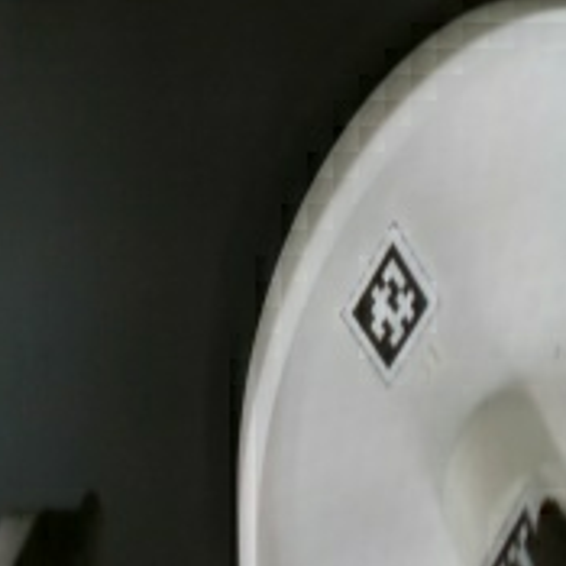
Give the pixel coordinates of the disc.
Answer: [438, 211]
